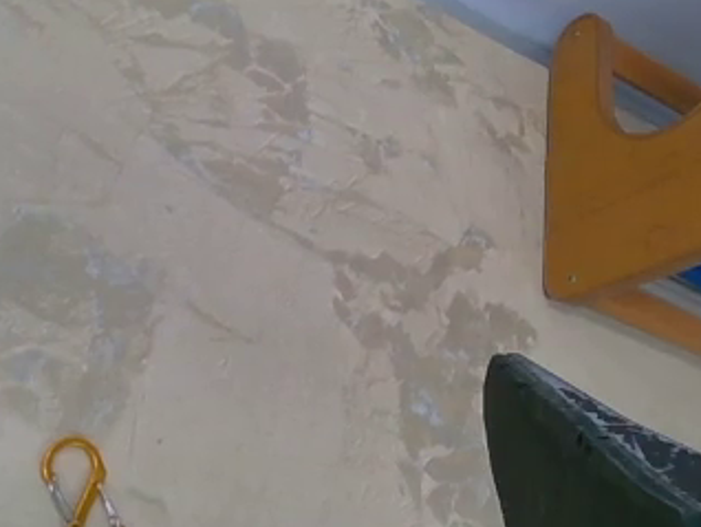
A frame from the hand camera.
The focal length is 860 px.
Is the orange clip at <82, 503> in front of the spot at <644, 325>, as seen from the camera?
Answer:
Yep.
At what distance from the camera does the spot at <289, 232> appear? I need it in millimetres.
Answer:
406 millimetres.
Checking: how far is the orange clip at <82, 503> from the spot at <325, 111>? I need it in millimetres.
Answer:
227 millimetres.
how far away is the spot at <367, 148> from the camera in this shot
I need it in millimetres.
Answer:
449 millimetres.
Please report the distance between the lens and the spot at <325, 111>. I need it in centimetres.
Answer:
44.0 centimetres.
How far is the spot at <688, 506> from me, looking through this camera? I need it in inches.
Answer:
3.3 inches.
